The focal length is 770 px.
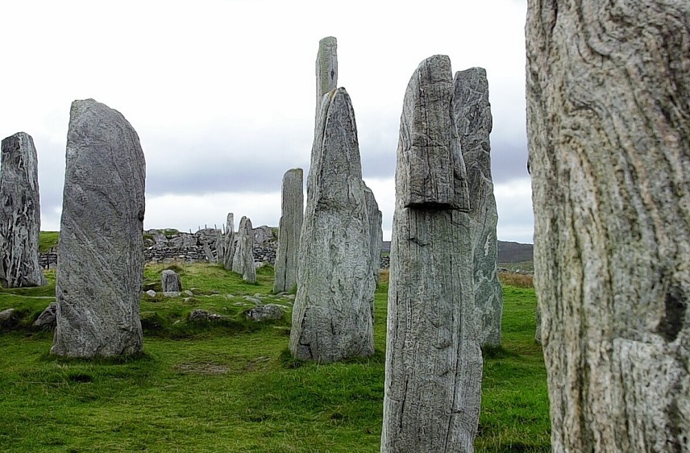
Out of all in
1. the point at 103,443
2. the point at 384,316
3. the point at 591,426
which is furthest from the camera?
the point at 384,316

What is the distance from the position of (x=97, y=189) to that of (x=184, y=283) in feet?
38.0

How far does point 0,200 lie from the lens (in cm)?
1897

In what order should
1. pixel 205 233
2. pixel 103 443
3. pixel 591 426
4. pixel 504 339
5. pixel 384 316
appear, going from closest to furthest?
1. pixel 591 426
2. pixel 103 443
3. pixel 504 339
4. pixel 384 316
5. pixel 205 233

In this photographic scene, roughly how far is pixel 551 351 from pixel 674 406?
525 mm

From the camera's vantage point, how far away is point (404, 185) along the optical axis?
18.4ft

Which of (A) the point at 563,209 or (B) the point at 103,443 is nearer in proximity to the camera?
(A) the point at 563,209

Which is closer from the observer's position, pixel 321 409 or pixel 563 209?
pixel 563 209

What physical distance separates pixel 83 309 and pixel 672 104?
34.1ft

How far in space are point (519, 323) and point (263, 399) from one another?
854 cm

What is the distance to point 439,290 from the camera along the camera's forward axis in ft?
18.3

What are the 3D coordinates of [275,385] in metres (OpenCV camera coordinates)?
(-0.90, 2.04, 10.14)

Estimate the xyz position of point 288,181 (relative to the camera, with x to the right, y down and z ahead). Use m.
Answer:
(-1.52, -1.20, 20.62)

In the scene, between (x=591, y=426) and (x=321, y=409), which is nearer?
(x=591, y=426)

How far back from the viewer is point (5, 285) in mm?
19200

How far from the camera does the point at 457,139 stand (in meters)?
5.76

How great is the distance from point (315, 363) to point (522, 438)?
4.18m

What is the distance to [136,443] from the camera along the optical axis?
25.9 ft

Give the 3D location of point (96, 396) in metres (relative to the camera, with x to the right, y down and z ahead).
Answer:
(-3.09, 2.10, 9.78)

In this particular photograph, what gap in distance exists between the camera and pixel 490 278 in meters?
12.7

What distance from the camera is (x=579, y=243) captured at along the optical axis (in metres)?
2.27

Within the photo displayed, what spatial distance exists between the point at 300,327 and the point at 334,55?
5.63m

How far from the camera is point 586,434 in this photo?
7.39 ft
